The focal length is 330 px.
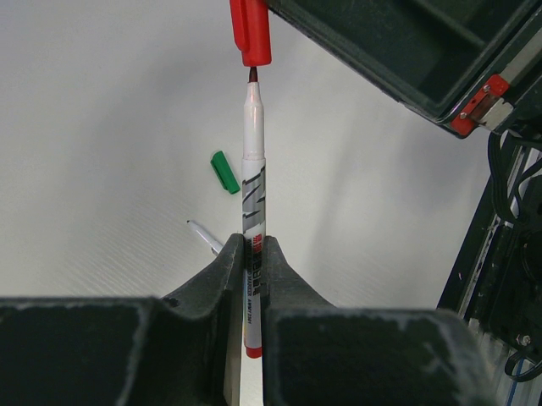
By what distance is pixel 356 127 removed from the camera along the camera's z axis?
1.165 feet

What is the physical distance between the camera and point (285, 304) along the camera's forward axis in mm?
78

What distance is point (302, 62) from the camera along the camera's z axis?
365 mm

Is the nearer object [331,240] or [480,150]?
[331,240]

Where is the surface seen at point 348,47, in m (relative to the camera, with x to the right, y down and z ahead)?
(0.025, -0.051, 0.106)

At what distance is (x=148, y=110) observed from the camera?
317mm

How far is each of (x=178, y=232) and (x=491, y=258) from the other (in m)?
0.316

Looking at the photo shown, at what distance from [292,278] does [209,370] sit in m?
0.037

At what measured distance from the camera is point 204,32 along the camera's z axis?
0.352 meters

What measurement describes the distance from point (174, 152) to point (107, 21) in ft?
0.525

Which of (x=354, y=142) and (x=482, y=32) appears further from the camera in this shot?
(x=354, y=142)

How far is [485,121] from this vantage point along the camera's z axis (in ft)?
0.342

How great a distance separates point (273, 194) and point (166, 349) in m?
0.274

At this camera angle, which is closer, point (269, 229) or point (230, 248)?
point (230, 248)

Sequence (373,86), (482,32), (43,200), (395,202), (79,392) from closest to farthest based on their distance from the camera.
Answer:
1. (79,392)
2. (482,32)
3. (43,200)
4. (395,202)
5. (373,86)

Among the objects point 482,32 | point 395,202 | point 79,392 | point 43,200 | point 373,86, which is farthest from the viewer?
point 373,86

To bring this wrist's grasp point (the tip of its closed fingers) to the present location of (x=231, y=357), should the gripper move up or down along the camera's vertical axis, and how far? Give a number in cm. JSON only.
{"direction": "down", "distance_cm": 2.8}

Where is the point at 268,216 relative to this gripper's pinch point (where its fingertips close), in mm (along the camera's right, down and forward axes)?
(-3, -9, 161)

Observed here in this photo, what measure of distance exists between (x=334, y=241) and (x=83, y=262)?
21.9 cm

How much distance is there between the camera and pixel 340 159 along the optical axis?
0.341 meters

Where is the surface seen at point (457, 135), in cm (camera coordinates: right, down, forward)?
(6.6, -2.5, 11.6)

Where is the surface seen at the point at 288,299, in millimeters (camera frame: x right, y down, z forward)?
(4, 23, 80)

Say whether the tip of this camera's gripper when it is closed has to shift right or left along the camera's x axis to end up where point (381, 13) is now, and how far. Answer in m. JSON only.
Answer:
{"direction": "right", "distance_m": 0.034}

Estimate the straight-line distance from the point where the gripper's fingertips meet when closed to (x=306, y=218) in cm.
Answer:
17.1

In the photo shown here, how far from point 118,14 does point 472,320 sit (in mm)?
471

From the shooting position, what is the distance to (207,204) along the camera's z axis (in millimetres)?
303

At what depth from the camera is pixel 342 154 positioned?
13.50 inches
